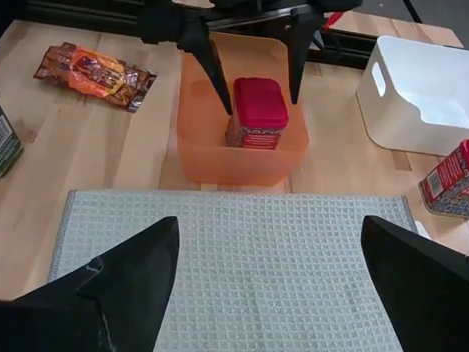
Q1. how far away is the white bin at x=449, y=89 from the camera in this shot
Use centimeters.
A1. roughly 50.4 cm

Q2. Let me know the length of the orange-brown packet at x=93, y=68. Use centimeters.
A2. roughly 12.4 cm

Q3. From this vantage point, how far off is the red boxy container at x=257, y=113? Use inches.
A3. roughly 11.9 in

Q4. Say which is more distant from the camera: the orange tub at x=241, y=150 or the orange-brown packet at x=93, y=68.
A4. the orange-brown packet

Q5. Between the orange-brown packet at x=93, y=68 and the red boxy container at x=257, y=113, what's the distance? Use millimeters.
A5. roughly 234 mm

